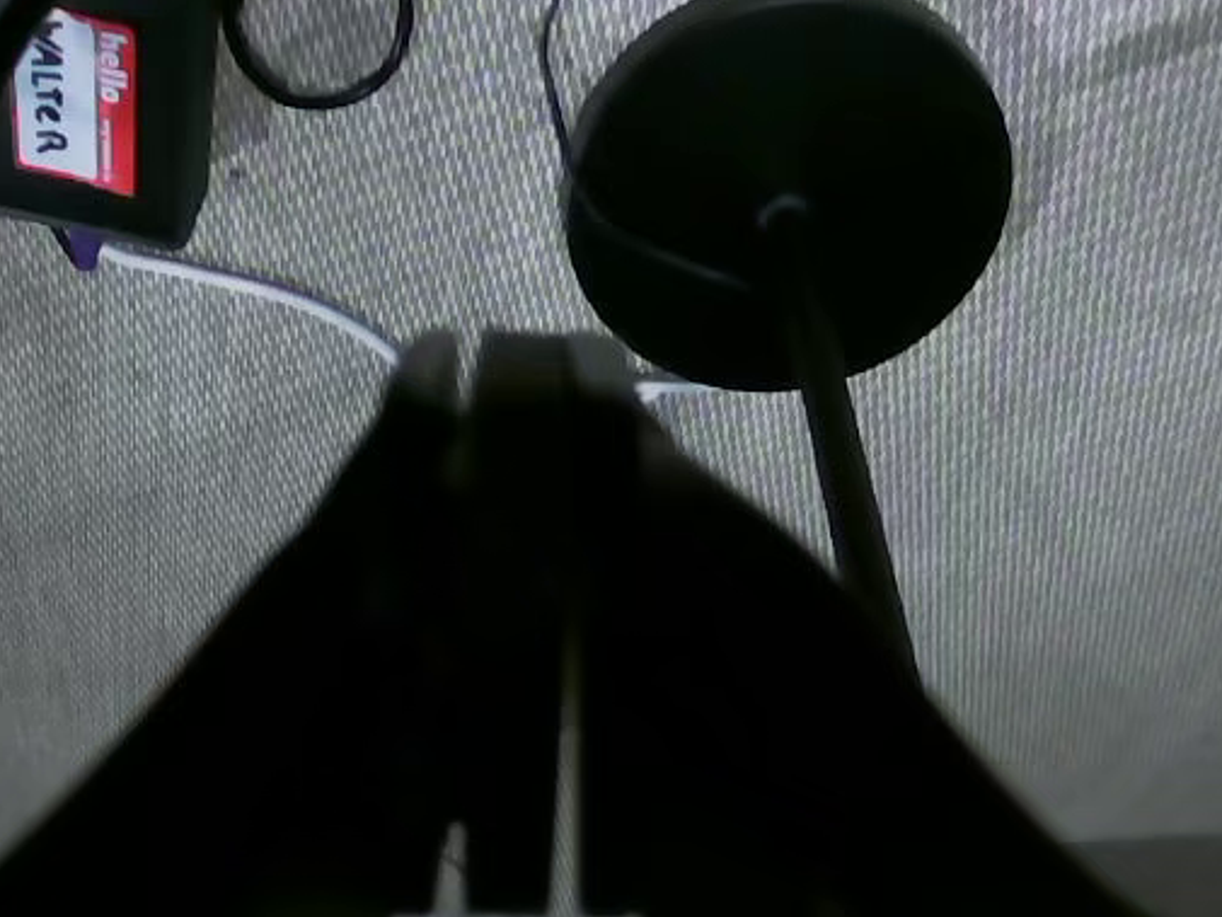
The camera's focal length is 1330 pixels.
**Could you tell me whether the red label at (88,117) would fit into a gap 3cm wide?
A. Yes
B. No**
B

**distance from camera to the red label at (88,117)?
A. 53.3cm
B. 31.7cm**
A

